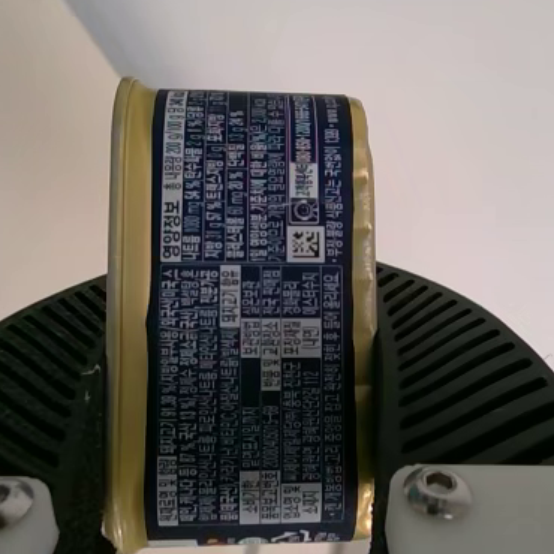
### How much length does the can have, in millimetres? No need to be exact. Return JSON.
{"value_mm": 80}

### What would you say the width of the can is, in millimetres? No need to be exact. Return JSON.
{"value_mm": 47}

